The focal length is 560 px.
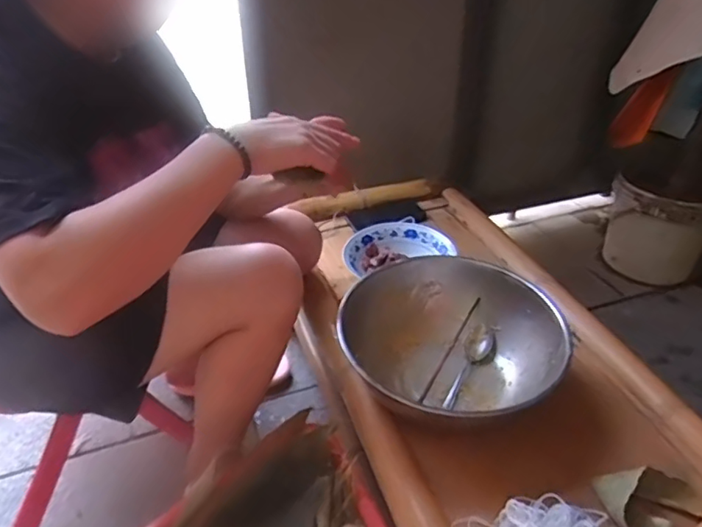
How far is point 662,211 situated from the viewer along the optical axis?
139.1 cm

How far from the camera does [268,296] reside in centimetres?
76.7

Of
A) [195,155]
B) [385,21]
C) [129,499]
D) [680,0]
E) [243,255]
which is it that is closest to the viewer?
[195,155]

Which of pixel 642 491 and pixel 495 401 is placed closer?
pixel 642 491

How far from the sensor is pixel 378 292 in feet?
2.852

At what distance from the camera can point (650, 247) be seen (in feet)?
4.803

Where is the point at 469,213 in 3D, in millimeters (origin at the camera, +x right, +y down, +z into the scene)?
(257, -110, 1214)

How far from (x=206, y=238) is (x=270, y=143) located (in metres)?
0.375

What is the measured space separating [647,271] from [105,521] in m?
1.417

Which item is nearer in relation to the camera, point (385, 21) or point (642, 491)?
point (642, 491)

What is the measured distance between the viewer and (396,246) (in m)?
1.051

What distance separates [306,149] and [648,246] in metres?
1.209

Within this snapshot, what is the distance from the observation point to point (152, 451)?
106.0cm

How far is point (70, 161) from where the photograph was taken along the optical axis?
63.7 cm

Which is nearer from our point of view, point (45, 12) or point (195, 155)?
point (195, 155)

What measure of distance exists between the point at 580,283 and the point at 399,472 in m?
1.118

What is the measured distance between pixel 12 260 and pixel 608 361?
0.792m

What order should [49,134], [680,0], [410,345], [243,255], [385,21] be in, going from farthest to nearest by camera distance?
1. [385,21]
2. [680,0]
3. [410,345]
4. [243,255]
5. [49,134]

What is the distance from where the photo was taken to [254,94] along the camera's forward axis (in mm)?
1254

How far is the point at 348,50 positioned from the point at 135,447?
1.323 m

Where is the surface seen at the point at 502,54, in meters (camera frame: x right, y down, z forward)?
(0.455, -0.628, 1.679)

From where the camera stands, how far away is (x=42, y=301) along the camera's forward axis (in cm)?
49.0

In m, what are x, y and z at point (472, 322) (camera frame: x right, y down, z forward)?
(0.193, 0.094, 0.888)
